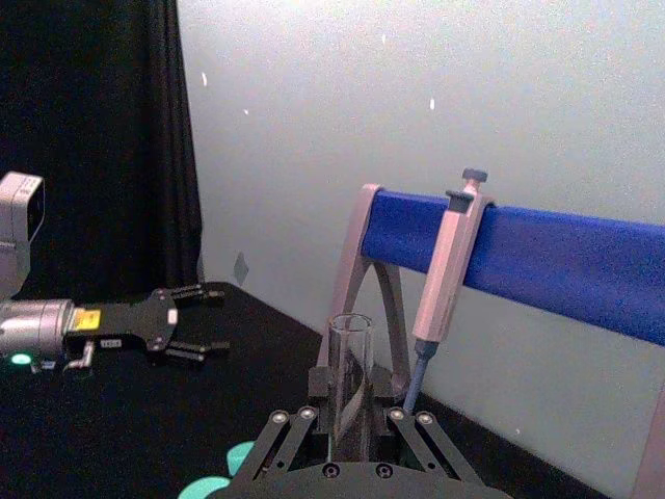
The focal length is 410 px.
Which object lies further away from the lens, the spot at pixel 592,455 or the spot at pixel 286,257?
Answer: The spot at pixel 286,257
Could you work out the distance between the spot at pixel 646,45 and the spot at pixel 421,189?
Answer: 0.245 metres
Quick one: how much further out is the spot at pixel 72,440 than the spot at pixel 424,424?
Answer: 0.301 metres
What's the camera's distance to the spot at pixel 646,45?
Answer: 0.315 metres
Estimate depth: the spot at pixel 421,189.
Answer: 0.502 metres
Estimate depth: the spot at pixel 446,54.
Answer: 0.446 metres
